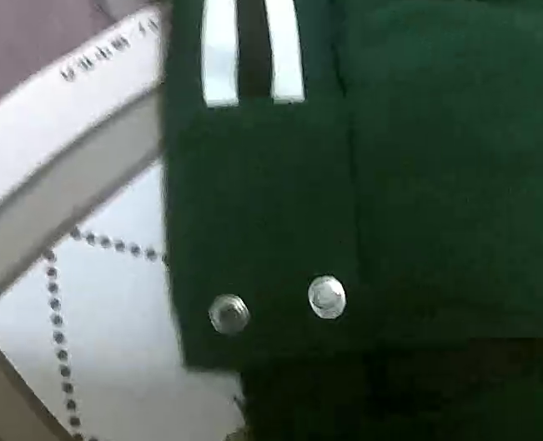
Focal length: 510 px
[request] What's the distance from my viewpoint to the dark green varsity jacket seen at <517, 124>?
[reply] 164 millimeters
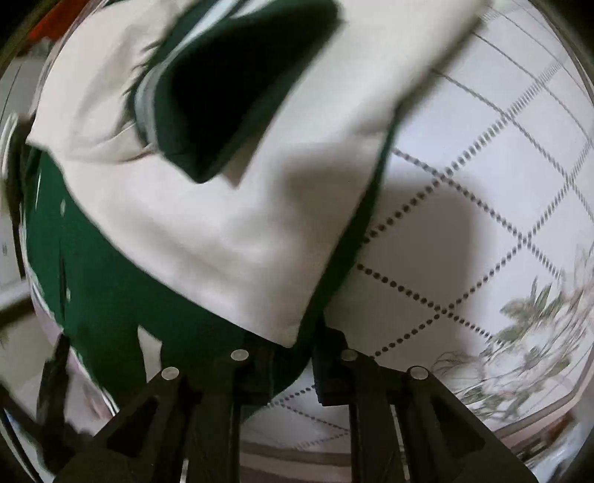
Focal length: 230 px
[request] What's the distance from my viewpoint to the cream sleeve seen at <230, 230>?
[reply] 108 millimeters
